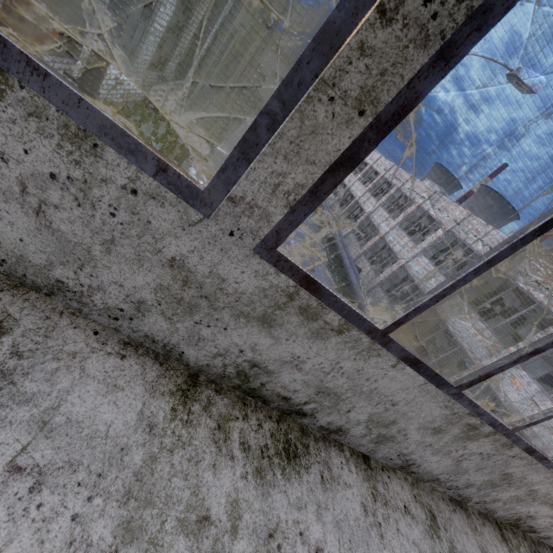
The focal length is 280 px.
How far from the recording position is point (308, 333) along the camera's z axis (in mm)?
1381

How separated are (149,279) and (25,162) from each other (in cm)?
57

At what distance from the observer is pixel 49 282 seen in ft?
4.00

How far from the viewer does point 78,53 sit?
392 inches

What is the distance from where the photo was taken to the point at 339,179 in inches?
38.1

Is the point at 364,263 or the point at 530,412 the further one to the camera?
the point at 364,263

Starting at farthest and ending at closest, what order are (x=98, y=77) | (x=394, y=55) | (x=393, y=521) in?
(x=98, y=77) → (x=393, y=521) → (x=394, y=55)

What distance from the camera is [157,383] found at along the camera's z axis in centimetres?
135

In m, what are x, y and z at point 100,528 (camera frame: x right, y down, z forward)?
(-0.58, 0.83, 0.91)

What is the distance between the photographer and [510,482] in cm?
234

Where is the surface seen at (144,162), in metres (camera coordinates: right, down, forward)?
(-0.45, -0.39, 0.94)

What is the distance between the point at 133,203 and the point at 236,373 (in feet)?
3.36

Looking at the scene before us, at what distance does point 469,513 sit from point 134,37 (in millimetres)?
19831

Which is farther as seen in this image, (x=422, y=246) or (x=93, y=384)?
(x=422, y=246)

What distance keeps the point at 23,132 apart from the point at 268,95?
75.1 meters

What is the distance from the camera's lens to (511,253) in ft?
3.69

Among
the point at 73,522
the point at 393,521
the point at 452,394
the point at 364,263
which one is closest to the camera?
the point at 73,522

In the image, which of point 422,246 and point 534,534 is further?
point 422,246

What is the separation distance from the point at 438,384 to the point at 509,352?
1309 centimetres

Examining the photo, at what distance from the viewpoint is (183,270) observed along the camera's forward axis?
3.86ft

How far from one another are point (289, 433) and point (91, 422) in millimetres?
1103

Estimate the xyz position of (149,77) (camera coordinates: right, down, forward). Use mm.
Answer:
(-7397, -11559, 16047)

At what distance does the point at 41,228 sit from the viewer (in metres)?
1.07
